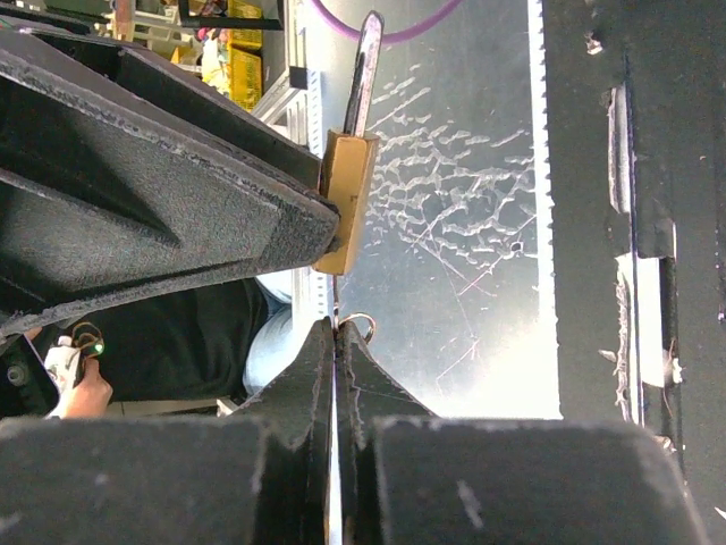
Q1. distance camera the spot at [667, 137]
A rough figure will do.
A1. About 27 cm from the camera.

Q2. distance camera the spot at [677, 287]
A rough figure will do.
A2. About 26 cm from the camera.

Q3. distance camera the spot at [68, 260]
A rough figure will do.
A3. About 11 cm from the camera.

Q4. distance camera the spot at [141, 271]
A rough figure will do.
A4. About 11 cm from the camera.

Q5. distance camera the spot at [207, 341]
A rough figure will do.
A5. About 91 cm from the camera.

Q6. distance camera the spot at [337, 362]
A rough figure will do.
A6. About 11 cm from the camera.

